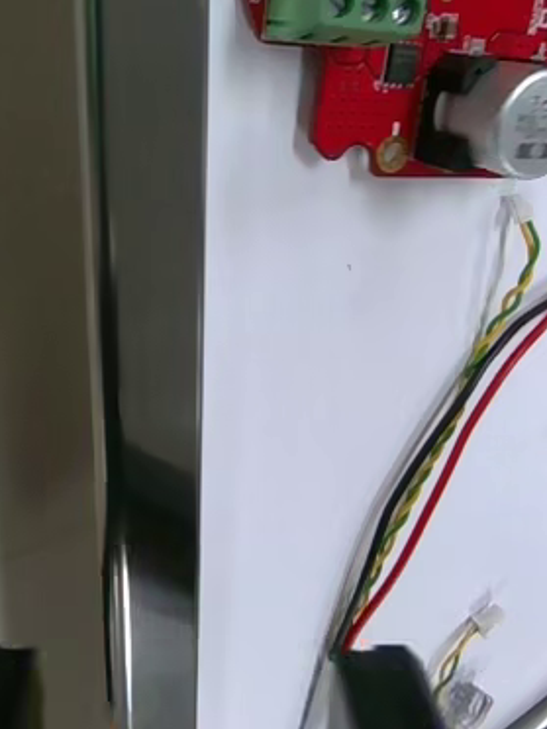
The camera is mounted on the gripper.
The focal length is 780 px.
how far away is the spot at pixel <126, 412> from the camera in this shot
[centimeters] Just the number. 9.0
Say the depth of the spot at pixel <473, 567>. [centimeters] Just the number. 21.7
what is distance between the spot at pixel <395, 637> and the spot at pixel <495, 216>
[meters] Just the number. 0.110
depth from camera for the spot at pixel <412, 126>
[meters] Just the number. 0.128
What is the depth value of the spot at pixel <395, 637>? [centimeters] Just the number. 20.6
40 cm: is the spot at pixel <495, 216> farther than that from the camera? No.
